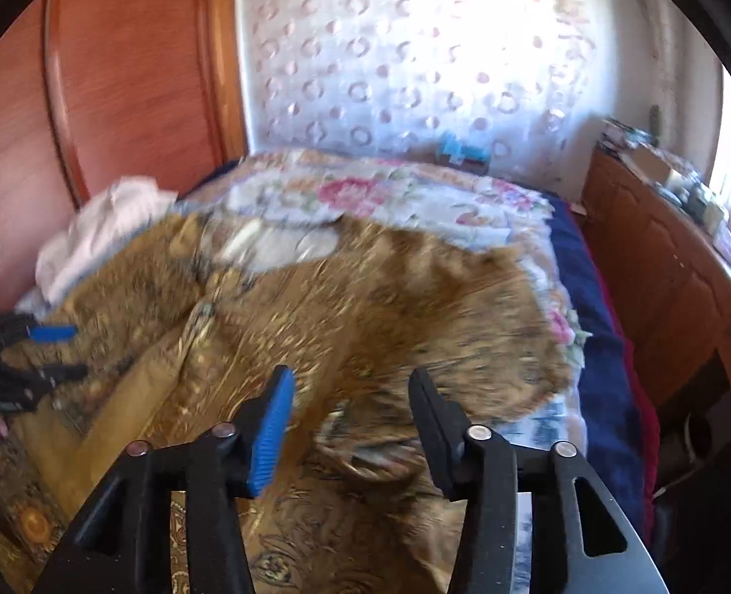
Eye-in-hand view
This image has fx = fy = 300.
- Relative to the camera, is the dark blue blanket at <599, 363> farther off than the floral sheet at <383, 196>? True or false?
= false
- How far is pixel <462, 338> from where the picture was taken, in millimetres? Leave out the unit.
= 182
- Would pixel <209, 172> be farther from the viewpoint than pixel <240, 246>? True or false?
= true
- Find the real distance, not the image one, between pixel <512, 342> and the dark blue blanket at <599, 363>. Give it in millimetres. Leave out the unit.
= 542
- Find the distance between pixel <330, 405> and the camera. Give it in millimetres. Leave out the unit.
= 171
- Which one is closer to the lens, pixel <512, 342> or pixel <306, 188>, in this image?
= pixel <512, 342>
